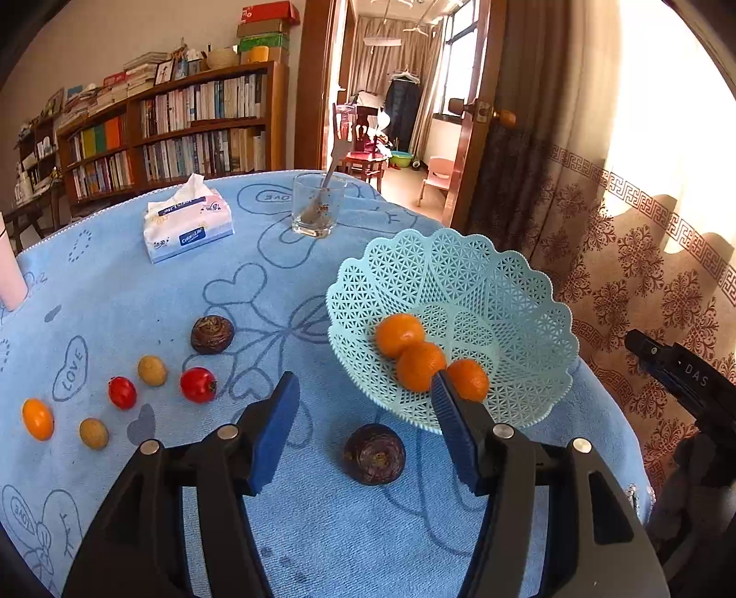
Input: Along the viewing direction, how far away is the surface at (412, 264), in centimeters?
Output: The camera is 28.9 cm from the surface at (412, 264).
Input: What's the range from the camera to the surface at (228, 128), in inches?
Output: About 39.0 in.
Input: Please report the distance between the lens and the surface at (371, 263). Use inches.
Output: Maybe 10.6 in.
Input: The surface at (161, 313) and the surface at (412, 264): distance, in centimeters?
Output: I get 26.9 cm.
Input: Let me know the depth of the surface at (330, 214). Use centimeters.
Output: About 35.9 cm.
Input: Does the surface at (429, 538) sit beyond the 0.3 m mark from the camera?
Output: no
